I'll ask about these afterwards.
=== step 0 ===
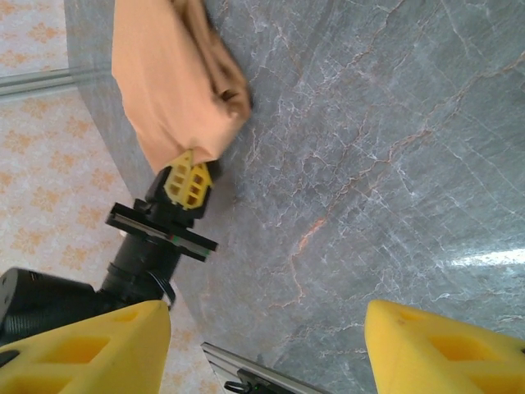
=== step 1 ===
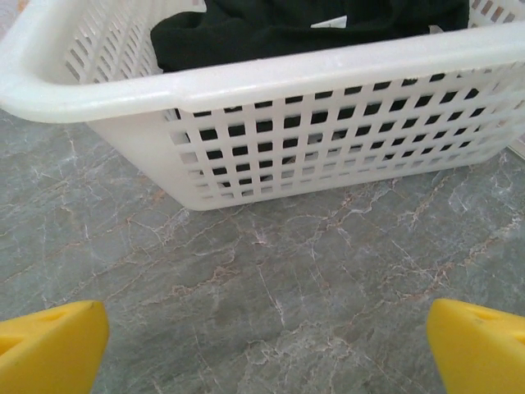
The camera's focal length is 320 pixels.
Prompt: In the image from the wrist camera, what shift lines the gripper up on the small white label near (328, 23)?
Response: 3.8 centimeters to the right, 8.1 centimeters up

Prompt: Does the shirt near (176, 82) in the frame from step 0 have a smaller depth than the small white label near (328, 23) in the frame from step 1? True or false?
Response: false

